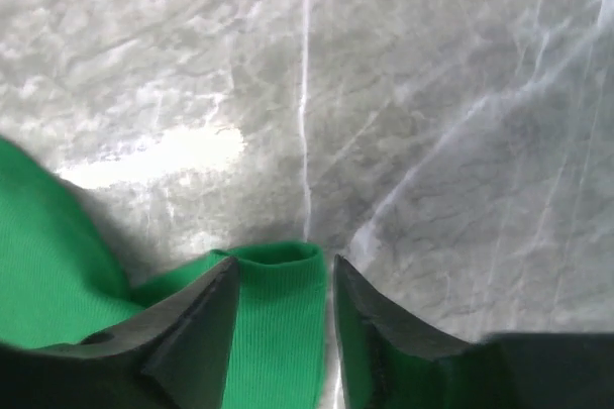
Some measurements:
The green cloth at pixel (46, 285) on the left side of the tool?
Yes

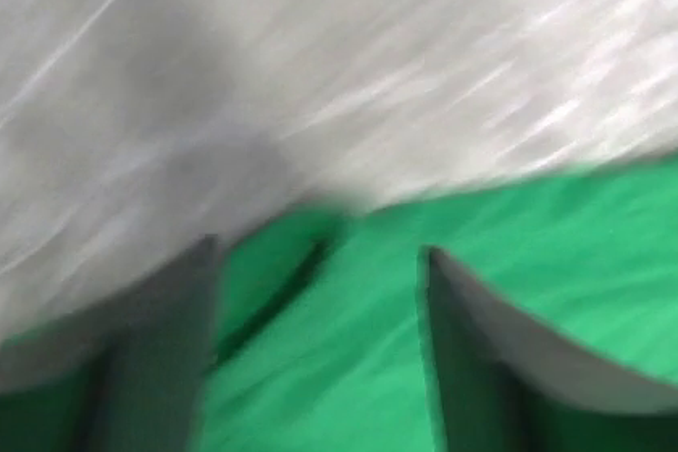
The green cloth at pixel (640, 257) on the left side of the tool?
No

